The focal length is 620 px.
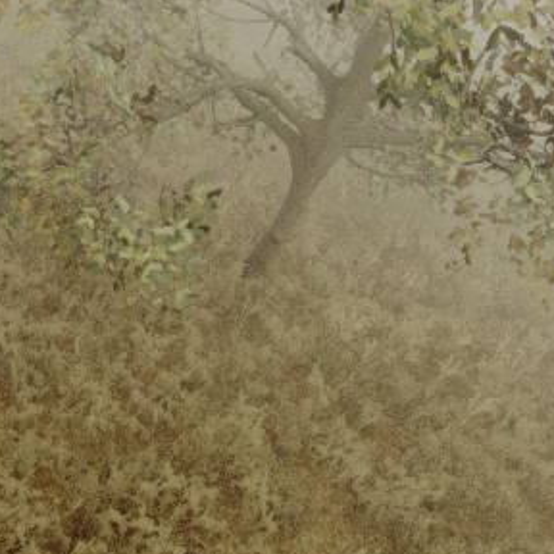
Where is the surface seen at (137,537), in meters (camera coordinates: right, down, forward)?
(-1.04, 1.88, 4.53)

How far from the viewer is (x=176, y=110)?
5.98 m

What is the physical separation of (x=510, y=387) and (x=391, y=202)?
145 inches

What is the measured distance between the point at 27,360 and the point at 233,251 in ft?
10.8

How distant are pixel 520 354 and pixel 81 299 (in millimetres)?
5712

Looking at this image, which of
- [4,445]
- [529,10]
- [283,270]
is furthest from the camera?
[283,270]

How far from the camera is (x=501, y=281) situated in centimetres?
1070

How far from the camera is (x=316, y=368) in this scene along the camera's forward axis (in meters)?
6.81

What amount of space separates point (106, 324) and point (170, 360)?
80 centimetres

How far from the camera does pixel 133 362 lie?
627cm

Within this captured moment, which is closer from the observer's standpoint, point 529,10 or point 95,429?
point 529,10

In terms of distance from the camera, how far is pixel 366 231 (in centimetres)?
1053

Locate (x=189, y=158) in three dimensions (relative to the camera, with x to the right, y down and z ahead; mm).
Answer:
(-1301, -1727, 8694)

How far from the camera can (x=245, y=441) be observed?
5.65 m

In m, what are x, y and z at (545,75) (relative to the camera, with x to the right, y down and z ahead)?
(1.74, -1.36, 4.38)

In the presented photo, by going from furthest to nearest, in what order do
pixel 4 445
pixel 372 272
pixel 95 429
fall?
pixel 372 272
pixel 95 429
pixel 4 445

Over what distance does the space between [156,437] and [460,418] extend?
3.67m

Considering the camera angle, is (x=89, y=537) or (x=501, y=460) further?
(x=501, y=460)

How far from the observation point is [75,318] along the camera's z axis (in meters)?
6.33

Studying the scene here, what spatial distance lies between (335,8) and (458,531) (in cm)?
496

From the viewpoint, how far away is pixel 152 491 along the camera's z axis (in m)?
4.79

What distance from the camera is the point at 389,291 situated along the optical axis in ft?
27.2

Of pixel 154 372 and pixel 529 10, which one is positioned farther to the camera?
pixel 154 372
